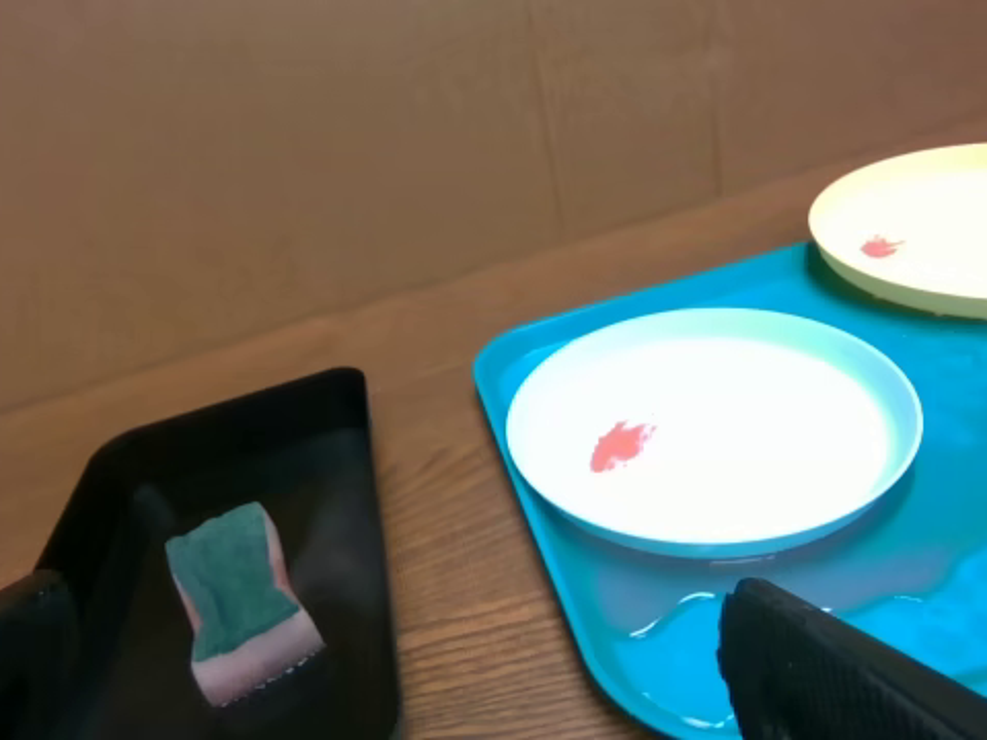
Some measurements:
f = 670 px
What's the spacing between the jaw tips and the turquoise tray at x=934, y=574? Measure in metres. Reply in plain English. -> 0.252 metres away.
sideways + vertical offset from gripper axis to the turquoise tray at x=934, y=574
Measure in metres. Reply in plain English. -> Move 0.199 metres right and 0.103 metres down.
